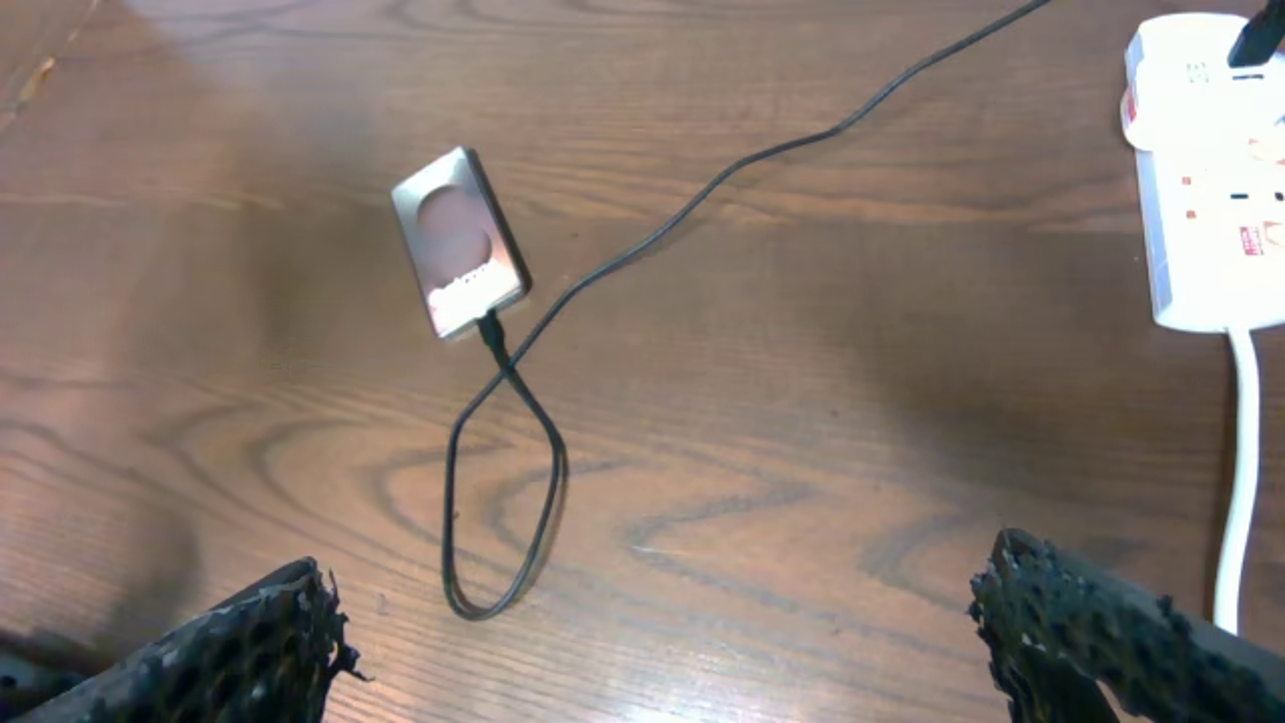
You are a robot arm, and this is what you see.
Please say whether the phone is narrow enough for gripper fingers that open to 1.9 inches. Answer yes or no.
no
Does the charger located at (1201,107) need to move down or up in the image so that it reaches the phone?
down
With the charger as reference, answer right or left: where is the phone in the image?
left
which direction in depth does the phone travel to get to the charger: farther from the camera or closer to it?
closer
